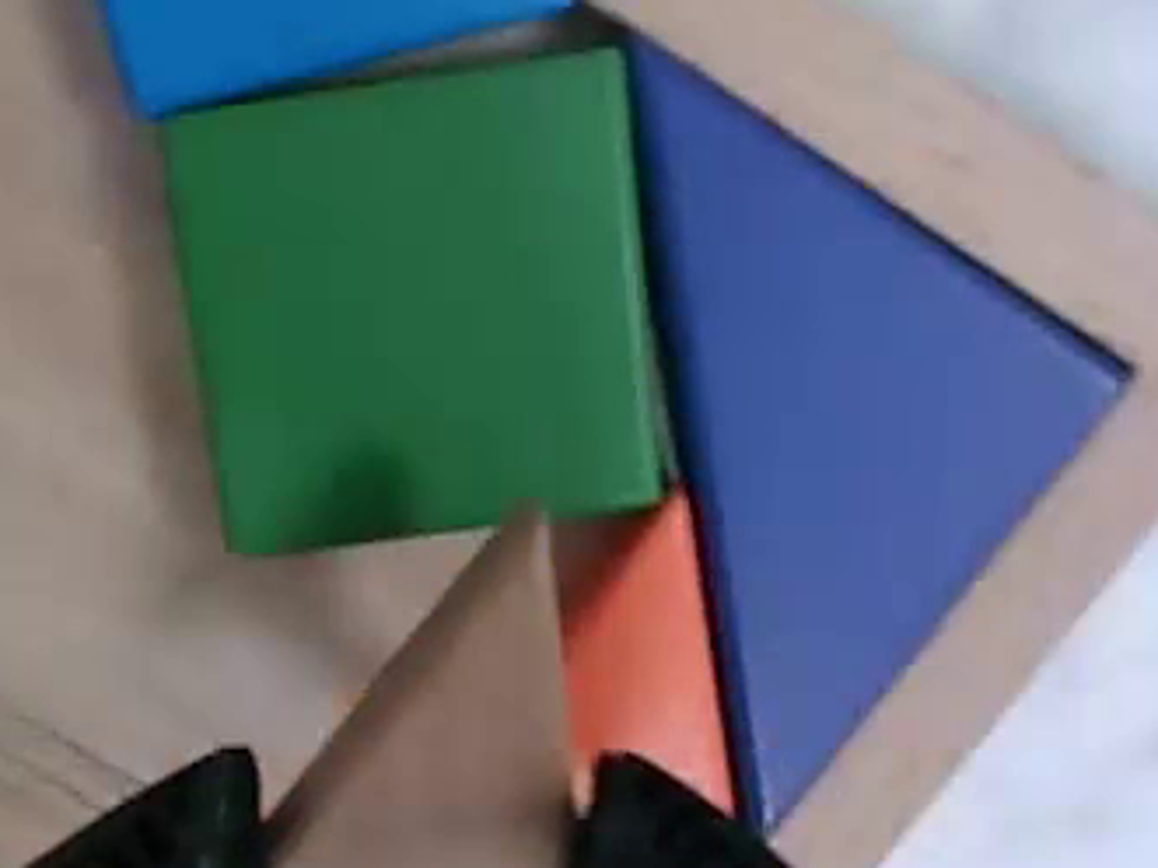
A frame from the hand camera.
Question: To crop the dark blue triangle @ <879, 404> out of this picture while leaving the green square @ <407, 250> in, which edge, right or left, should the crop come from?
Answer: right

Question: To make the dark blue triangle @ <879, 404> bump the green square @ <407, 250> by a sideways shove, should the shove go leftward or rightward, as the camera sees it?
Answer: leftward

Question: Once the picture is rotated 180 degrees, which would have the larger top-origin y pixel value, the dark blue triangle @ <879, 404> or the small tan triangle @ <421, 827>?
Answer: the dark blue triangle

